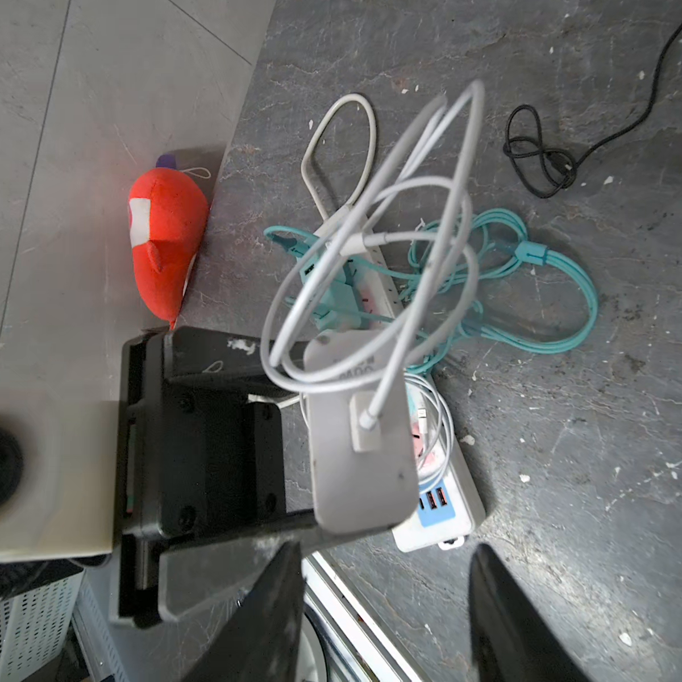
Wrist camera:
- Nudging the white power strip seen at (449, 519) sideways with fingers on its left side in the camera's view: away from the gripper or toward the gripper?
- away from the gripper
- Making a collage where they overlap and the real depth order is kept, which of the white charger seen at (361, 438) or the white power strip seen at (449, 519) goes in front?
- the white charger
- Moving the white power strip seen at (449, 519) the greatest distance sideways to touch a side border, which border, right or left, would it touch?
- left
